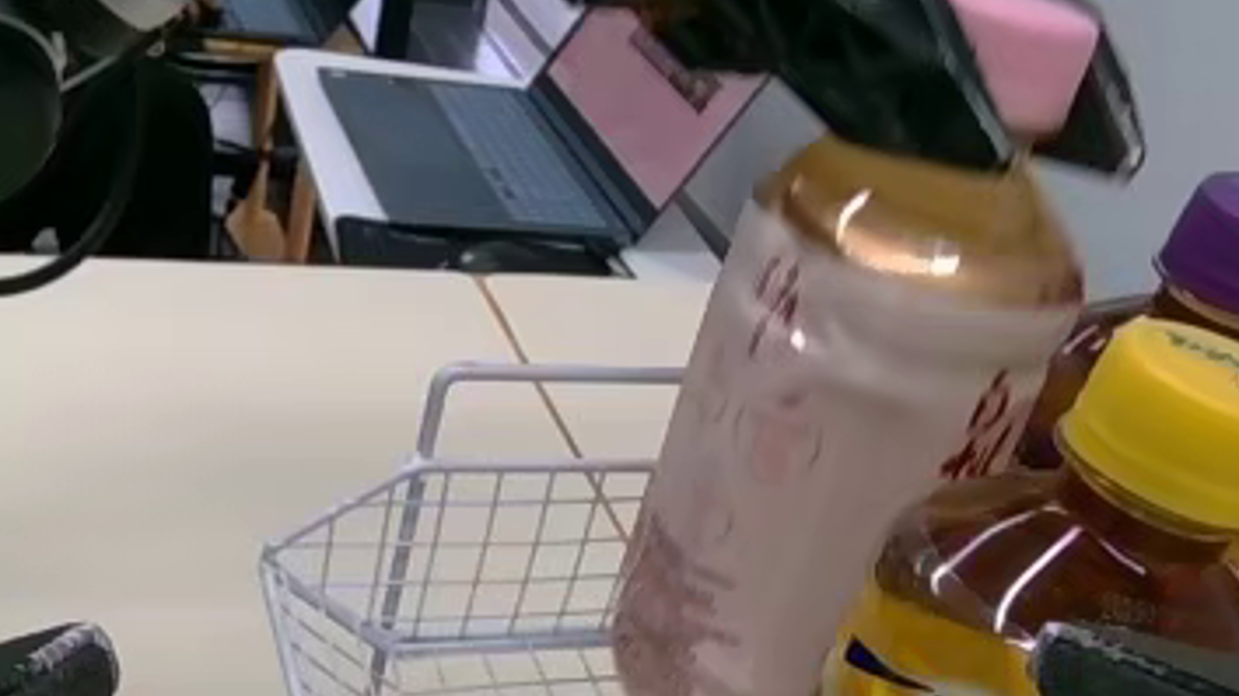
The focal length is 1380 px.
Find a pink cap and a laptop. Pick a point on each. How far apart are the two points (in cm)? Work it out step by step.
Pink cap: pixel (1037, 43), depth ≈ 21.4 cm
Laptop: pixel (568, 159), depth ≈ 126.5 cm
Gap in the image plane ≈ 27.8 cm
Depth gap = 126.5 - 21.4 = 105.1 cm
Distance = √(gap in the image plane² + depth gap²) = √(27.8² + 105.1²) = 108.7 cm
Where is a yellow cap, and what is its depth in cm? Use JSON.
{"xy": [1191, 421], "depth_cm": 17.6}
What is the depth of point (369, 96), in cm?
132.3
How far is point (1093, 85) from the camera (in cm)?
23.3
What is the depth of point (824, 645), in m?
0.260
